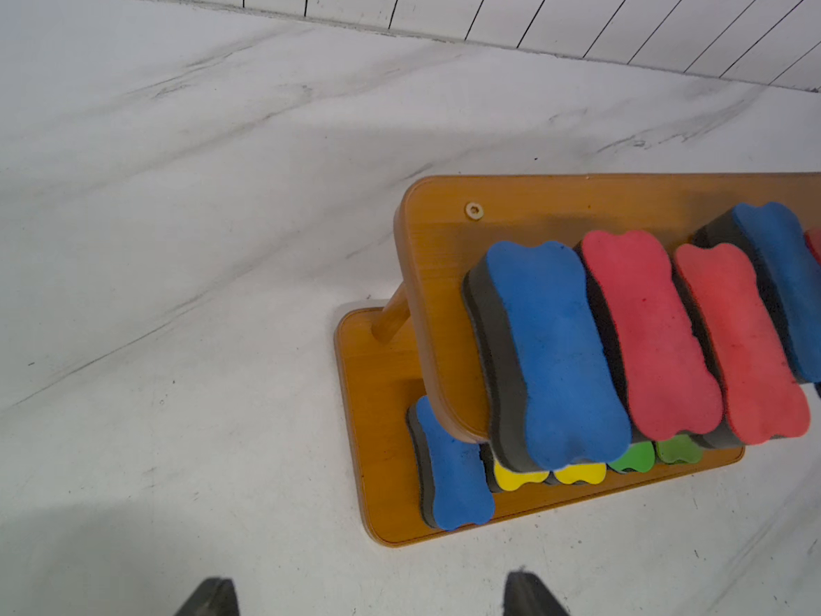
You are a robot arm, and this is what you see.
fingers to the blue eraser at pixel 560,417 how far 8.0cm
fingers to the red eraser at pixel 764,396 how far 15.9cm
